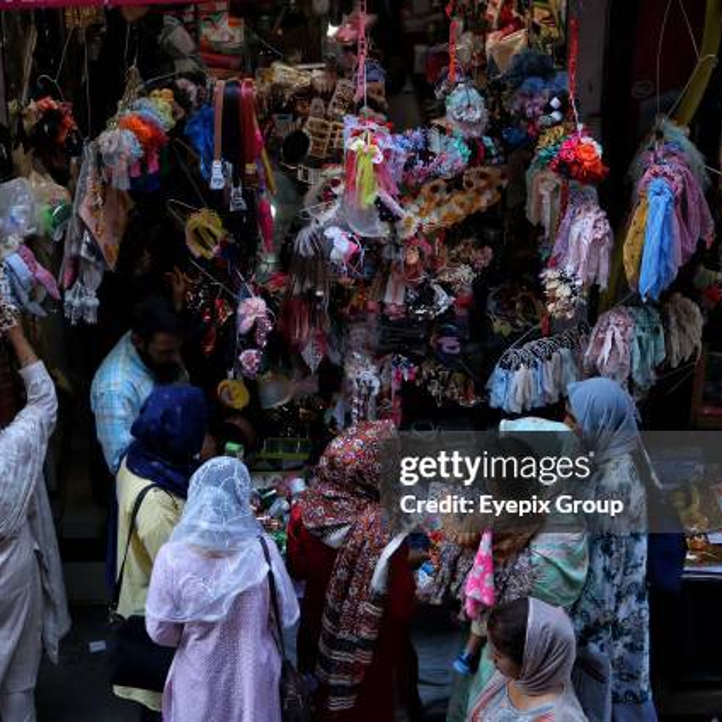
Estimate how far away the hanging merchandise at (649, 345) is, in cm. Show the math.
Edges: (639, 306), (642, 395)
Actual size ≈ 41.3 cm
Size in the image = √((642 − 639)² + (395 − 306)²) = 89 px
Focal length ≈ 1210 px
Depth = focal length × actual size ÷ size in the image = 1210 × 41.3 ÷ 89 = 561.5 cm
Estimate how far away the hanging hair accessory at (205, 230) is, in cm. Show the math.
Edges: (205, 208), (205, 259)
Actual size ≈ 23.3 cm
Size in the image = 259 − 208 = 51 px
Depth = focal length × actual size ÷ size in the image = 1210 × 23.3 ÷ 51 = 552.8 cm
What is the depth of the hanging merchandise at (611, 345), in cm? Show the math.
Edges: (621, 306), (616, 380)
Actual size ≈ 33.9 cm
Size in the image = √((621 − 616)² + (380 − 306)²) = 74 px
Depth = focal length × actual size ÷ size in the image = 1210 × 33.9 ÷ 74 = 554.3 cm
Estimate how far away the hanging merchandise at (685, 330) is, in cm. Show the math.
Edges: (674, 292), (679, 365)
Actual size ≈ 34.2 cm
Size in the image = √((679 − 674)² + (365 − 292)²) = 73 px
Depth = focal length × actual size ÷ size in the image = 1210 × 34.2 ÷ 73 = 566.9 cm
